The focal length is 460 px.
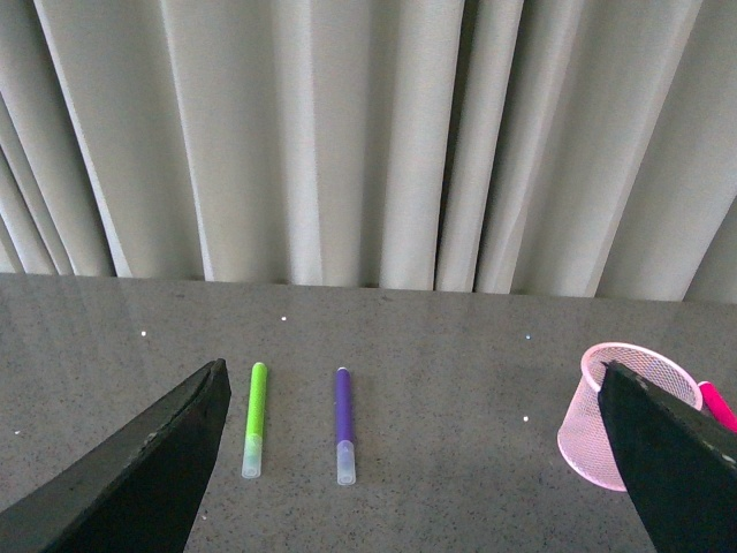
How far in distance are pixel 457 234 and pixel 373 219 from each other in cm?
11.8

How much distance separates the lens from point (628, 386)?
0.297 ft

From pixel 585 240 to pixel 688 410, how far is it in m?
0.61

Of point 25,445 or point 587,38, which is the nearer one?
point 25,445

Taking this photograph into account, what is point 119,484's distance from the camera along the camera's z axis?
6.4 centimetres

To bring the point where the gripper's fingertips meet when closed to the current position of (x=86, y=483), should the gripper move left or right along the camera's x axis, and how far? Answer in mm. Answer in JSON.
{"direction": "left", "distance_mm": 48}

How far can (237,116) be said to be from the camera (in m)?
0.56

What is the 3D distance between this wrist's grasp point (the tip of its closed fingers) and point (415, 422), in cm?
37.2

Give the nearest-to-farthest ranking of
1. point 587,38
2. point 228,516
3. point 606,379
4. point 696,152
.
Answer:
point 606,379 < point 228,516 < point 587,38 < point 696,152

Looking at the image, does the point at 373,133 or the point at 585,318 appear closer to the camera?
the point at 373,133

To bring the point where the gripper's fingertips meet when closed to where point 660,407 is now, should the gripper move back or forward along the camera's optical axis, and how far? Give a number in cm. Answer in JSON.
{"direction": "back", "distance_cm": 1.9}

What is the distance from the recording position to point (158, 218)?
632 millimetres

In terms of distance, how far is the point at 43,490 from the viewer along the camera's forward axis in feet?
0.21

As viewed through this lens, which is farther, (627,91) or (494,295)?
(494,295)

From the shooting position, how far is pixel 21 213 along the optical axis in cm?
60.4

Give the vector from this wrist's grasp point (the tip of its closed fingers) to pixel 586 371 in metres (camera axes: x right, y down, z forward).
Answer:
(0.175, 0.053, 0.283)

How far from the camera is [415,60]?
1.662 feet

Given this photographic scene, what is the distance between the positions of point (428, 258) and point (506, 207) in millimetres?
124

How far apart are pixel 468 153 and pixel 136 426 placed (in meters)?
0.54

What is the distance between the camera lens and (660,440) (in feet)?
0.27

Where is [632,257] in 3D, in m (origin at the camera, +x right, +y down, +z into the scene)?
(0.388, -0.038, 0.670)

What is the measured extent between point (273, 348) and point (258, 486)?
0.18m

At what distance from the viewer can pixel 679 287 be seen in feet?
2.19

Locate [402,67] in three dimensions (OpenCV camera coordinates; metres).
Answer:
(0.039, -0.245, 0.520)

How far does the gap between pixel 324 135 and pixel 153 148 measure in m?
0.23

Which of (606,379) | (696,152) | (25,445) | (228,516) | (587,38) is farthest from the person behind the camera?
(696,152)

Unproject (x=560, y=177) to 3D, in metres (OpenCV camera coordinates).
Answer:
(0.258, -0.142, 0.615)
